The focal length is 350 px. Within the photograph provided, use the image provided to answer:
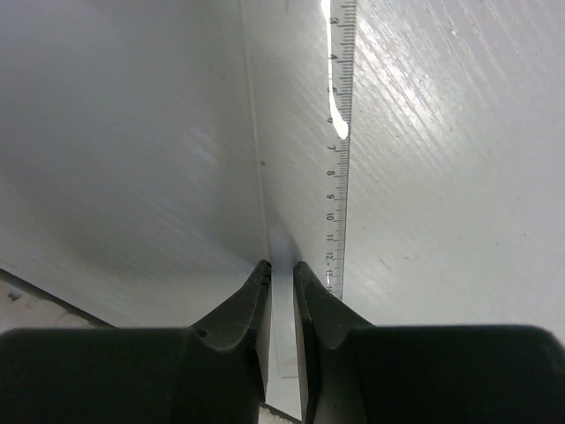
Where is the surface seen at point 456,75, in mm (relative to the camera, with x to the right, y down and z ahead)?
(55, -44, 110)

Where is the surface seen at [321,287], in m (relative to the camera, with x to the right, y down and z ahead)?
(0.011, 0.023, 0.110)

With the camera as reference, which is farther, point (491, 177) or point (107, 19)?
point (491, 177)

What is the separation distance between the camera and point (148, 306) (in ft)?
0.527

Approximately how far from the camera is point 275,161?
0.404 ft

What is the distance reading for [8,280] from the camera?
14.8 centimetres

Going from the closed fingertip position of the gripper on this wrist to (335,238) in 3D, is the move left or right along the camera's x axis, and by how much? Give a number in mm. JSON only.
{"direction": "right", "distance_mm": 22}

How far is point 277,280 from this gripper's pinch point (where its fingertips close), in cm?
0.9

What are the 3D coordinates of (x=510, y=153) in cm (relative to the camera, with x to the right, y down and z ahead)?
(8.2, -2.2, 12.6)

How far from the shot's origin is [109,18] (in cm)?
9.8

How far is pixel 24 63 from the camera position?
0.103m

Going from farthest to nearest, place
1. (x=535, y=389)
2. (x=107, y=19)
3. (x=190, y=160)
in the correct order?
(x=190, y=160) > (x=107, y=19) > (x=535, y=389)

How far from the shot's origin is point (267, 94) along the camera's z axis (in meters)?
0.111

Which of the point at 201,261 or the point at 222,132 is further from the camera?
the point at 201,261

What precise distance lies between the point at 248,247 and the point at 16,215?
9.0 cm

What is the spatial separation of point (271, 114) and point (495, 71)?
0.073 meters

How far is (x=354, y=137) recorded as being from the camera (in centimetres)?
12.0

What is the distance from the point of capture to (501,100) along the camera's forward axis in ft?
0.378

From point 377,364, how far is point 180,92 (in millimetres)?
101

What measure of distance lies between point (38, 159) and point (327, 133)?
0.101m

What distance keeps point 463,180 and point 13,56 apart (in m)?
0.155

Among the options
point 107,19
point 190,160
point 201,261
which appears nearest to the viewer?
point 107,19

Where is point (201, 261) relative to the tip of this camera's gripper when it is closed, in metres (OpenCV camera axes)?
(-0.034, -0.003, -0.001)

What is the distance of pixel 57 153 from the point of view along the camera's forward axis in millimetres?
119

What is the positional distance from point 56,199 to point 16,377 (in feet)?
0.382

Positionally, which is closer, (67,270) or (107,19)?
(107,19)

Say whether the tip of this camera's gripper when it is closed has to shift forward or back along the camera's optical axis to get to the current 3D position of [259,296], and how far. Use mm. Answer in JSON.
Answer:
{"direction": "back", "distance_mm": 38}
